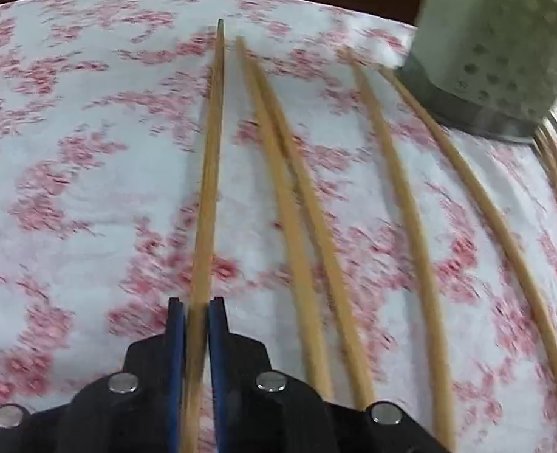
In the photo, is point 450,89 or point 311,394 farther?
point 450,89

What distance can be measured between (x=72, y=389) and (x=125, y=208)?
0.242 feet

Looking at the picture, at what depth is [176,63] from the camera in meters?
0.203

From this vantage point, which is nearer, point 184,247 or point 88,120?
point 184,247

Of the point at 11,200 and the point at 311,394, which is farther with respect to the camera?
the point at 11,200

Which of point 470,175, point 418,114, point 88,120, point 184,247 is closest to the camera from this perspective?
point 184,247

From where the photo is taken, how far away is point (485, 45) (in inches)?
6.85

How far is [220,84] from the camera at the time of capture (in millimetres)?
196

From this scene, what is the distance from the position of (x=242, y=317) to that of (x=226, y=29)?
20.4 centimetres

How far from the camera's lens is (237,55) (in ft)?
0.716

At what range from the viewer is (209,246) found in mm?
139

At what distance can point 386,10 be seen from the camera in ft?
4.054

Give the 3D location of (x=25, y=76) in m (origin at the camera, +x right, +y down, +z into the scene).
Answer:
(-0.149, -0.093, 0.176)

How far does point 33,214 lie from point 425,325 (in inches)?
6.57

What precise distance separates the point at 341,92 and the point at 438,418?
18.1cm

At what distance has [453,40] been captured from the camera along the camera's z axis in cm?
18.2

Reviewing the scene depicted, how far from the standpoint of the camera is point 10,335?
0.100 metres

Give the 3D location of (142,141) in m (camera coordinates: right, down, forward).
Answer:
(-0.062, -0.040, 0.162)

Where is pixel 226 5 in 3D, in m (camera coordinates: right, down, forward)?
(-0.033, -0.177, 0.261)

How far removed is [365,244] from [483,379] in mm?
81

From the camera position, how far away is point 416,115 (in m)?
0.219

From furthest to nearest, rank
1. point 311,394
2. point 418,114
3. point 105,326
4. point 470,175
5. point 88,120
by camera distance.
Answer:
point 418,114 > point 470,175 > point 88,120 > point 105,326 > point 311,394

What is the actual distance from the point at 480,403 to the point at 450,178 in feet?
0.388
